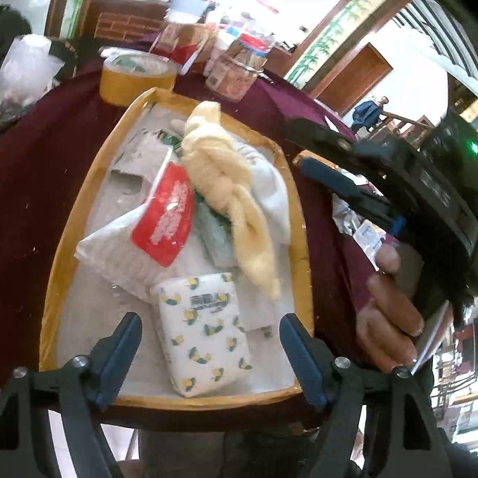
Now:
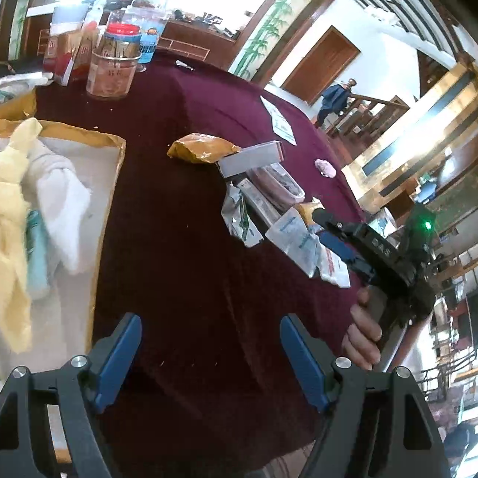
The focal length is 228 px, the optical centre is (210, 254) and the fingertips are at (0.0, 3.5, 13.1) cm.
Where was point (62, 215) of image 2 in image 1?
[277, 196]
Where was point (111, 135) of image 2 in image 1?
[268, 139]
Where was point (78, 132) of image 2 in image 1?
[241, 127]
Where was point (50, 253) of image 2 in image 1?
[269, 226]
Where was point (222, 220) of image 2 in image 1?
[333, 222]
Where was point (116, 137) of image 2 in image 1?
[273, 143]
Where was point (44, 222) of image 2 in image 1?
[259, 199]
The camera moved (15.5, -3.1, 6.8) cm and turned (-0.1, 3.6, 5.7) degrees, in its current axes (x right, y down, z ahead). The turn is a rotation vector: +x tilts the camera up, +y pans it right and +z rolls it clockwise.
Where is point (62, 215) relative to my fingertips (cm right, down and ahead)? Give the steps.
In image 1: (277, 196)
Lens distortion: too large to triangulate
Estimated depth ≈ 14.2 cm
Right of the camera ≈ -11.0 cm
Down from the camera ≈ -2.9 cm
From the fingertips = (right, down, depth) − fingertips = (-11.0, -2.9, 14.2) − (0.0, 3.5, 13.1) = (-11.0, -6.4, 1.1) cm
Between the fingers? no
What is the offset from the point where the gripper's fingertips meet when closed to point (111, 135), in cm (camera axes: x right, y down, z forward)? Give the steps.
In image 1: (268, 139)
Lens distortion: too large to triangulate
Estimated depth ≈ 21.0 cm
Right of the camera ≈ -11.1 cm
Down from the camera ≈ -13.2 cm
From the fingertips = (right, down, depth) − fingertips = (-11.1, -13.2, 21.0) − (0.0, 3.5, 13.1) = (-11.1, -16.7, 7.9) cm
Between the fingers? no
